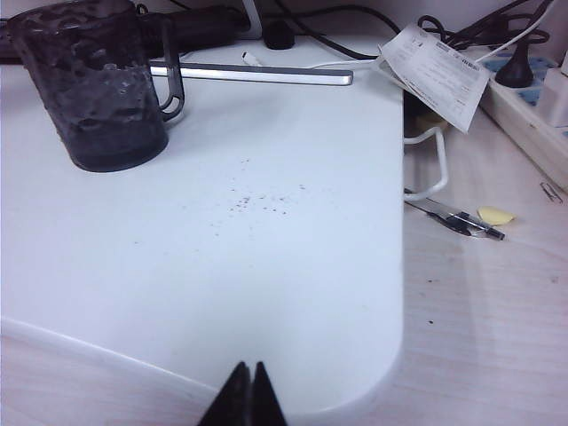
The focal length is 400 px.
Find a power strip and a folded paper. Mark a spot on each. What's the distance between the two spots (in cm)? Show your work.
Power strip: at (532, 112), depth ~ 37.9 cm
Folded paper: at (437, 73), depth ~ 39.6 cm
Offset in the image plane ~ 9.4 cm
Depth offset = 39.6 - 37.9 = 1.7 cm
Distance = sqrt(offset in the image plane**2 + depth offset**2) = sqrt(9.4**2 + 1.7**2) = 9.6 cm
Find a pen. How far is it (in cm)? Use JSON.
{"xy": [457, 218], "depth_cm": 31.8}
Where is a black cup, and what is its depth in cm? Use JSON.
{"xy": [98, 84], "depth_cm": 25.8}
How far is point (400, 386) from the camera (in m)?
0.220
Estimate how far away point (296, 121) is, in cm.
34.0
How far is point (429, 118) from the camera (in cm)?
39.1
